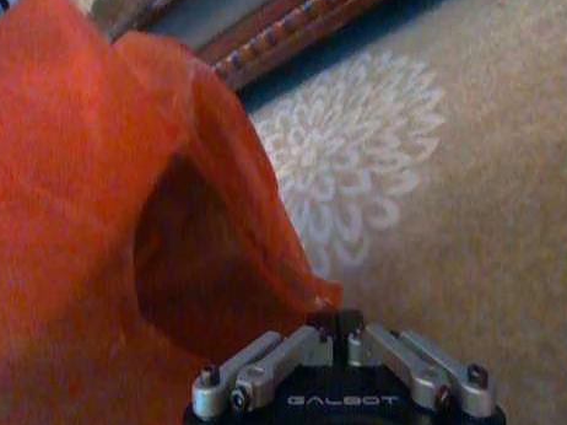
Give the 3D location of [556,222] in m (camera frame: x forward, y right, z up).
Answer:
(0.355, 0.253, -0.007)

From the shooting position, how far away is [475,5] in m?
0.628

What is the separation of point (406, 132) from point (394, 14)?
303mm

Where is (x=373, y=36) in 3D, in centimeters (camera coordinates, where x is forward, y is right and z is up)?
(76.7, 17.8, 26.0)

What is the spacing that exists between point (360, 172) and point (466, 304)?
0.236m

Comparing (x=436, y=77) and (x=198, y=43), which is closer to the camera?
(x=436, y=77)

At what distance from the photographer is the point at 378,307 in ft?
1.375

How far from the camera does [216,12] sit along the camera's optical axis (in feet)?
2.407

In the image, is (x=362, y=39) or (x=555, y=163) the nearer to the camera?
(x=555, y=163)

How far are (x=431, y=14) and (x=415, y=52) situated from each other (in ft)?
0.273

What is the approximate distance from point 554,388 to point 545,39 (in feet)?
1.201

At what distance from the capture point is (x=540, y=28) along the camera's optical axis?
1.677 ft

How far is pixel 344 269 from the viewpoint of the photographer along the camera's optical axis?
479 millimetres

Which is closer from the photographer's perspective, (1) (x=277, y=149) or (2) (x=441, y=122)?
(2) (x=441, y=122)

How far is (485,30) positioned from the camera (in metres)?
0.578

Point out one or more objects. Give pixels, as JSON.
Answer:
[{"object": "garbage bag", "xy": [47, 206]}]

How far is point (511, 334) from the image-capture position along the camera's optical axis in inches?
12.86

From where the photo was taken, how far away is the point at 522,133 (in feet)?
1.422
